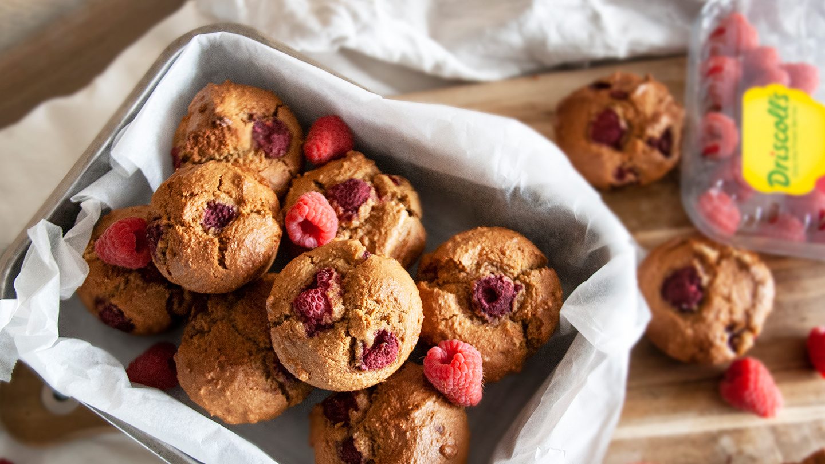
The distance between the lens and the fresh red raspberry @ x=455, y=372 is 341 mm.
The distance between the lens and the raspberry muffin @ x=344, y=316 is 336 mm.
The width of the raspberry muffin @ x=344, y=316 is 62 mm.
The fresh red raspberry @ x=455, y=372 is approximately 24 mm in width.
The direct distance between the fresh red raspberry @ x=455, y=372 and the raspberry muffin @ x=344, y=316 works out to 52 mm.
